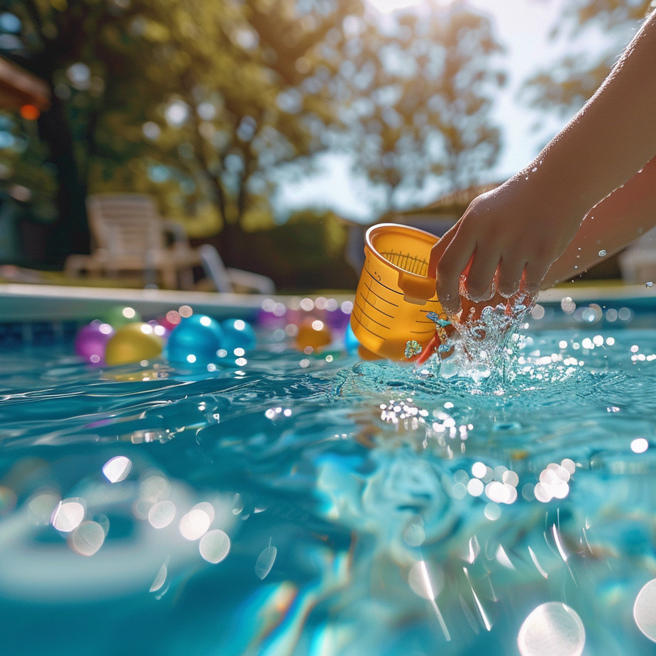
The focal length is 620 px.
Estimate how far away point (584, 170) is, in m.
0.34
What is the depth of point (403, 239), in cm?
59.1
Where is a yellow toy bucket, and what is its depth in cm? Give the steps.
Pixel: (394, 292)
Opposite edges: (387, 357), (401, 224)
Apparent size = sqrt((401 - 387)^2 + (357 - 224)^2) = 134 px
Physical size ≈ 11.0 cm
Distance from the camera = focal length * physical size / apparent size = 620 * 11.0 / 134 = 50.9 cm
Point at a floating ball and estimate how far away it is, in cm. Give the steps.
Pixel: (195, 340)
Opposite edges: (165, 354), (222, 329)
Apparent size = sqrt((222 - 165)^2 + (354 - 329)^2) = 62 px
Physical size ≈ 6.8 cm
Distance from the camera = focal length * physical size / apparent size = 620 * 6.8 / 62 = 68.0 cm
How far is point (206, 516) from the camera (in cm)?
27.1
